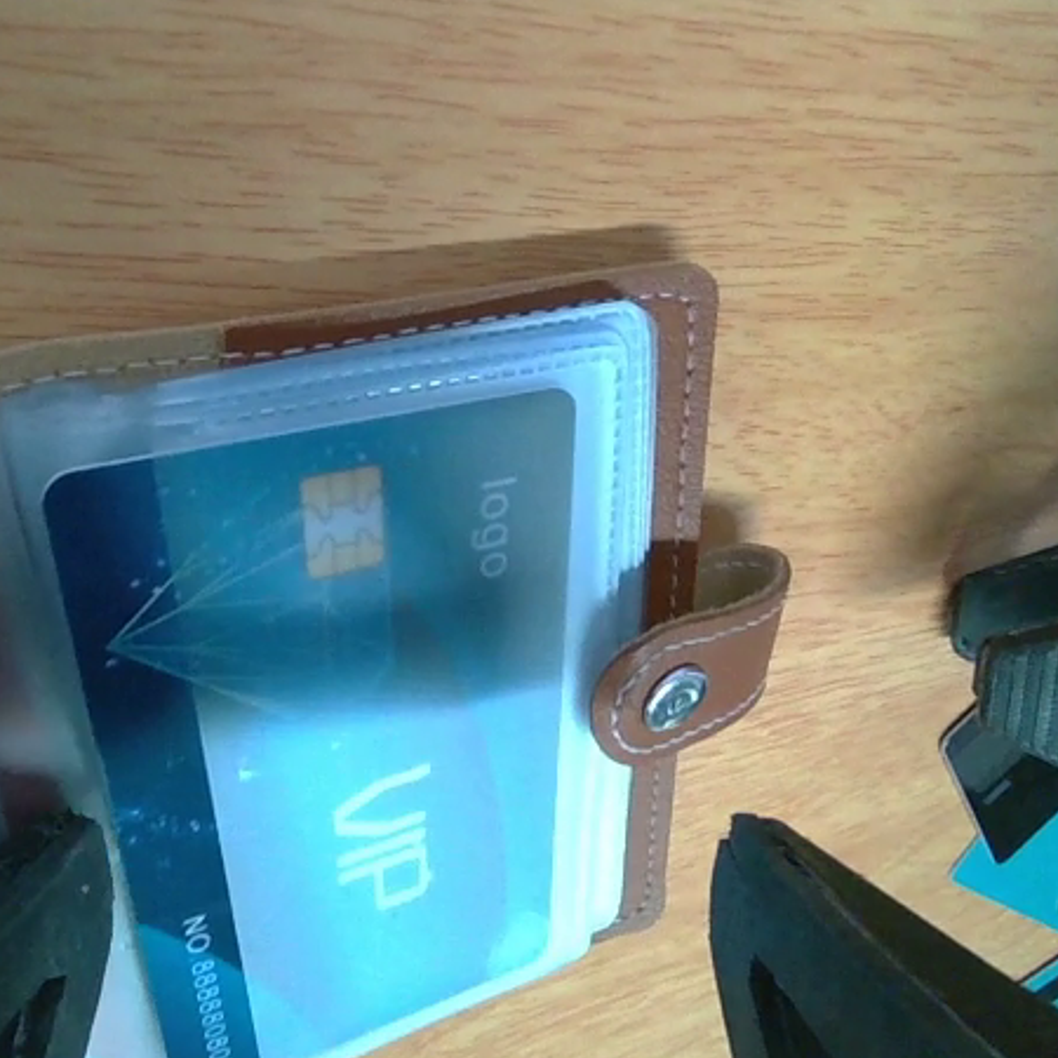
What's the depth to the blue credit card near (x=313, y=617) (centimeters)? Reply in plain English.
The blue credit card near (x=313, y=617) lies at roughly 9.4 cm from the camera.
What width must the gripper clear to close on the blue credit card near (x=313, y=617) (centimeters)? Reply in plain English.
The true width of the blue credit card near (x=313, y=617) is 5.3 cm.
